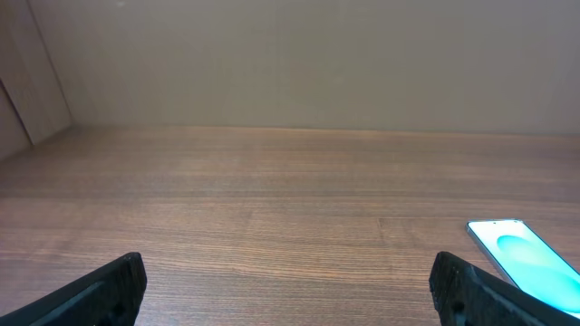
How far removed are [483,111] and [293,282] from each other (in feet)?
1.77

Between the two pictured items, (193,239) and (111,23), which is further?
(111,23)

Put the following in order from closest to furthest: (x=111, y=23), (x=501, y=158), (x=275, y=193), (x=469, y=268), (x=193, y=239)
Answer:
(x=469, y=268) → (x=193, y=239) → (x=275, y=193) → (x=501, y=158) → (x=111, y=23)

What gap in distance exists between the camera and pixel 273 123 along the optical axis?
2.109 feet

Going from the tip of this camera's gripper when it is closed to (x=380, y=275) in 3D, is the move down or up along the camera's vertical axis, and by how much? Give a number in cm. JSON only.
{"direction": "down", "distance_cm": 8.0}

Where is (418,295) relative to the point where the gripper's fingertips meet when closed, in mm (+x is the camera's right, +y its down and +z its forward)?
(122, 91, 181)

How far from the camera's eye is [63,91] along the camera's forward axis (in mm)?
640

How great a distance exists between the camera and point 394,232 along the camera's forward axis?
0.35m

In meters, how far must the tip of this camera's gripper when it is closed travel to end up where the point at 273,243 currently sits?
0.25

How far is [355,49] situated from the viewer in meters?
0.55

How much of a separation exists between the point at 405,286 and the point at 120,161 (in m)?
0.48

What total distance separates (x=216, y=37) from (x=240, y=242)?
0.41 m

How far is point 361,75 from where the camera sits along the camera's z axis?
22.64 inches

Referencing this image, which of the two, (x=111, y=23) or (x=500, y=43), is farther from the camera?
(x=111, y=23)

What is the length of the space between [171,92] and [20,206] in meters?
0.33

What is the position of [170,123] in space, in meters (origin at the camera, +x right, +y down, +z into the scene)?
(-0.268, -0.090, 0.655)

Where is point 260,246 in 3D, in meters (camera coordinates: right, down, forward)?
(-0.034, 0.094, 0.334)

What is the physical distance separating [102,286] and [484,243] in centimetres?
36.9

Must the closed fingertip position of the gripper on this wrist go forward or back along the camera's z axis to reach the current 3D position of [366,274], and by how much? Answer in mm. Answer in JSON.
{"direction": "forward", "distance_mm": 203}

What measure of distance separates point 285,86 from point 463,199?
37.9cm

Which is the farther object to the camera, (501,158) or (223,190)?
(501,158)

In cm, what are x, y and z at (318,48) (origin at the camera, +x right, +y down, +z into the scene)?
(5.3, -21.9, 55.5)

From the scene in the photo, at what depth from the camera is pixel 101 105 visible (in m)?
0.65

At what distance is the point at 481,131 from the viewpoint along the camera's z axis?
0.60 metres

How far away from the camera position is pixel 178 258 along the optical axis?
0.32 meters

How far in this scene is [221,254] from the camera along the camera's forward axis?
0.32m

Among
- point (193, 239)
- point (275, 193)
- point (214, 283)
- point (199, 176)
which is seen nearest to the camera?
point (214, 283)
